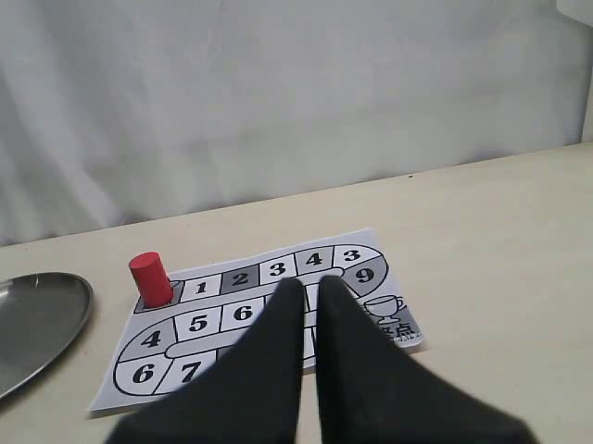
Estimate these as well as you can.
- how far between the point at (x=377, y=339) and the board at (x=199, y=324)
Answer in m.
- 0.423 m
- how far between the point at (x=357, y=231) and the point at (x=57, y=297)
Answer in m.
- 0.385 m
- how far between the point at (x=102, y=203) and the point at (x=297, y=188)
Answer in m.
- 0.318 m
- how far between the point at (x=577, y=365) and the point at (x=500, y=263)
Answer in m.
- 0.142 m
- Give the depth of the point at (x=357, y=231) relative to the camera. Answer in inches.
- 23.1 in
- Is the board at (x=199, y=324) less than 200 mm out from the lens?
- no
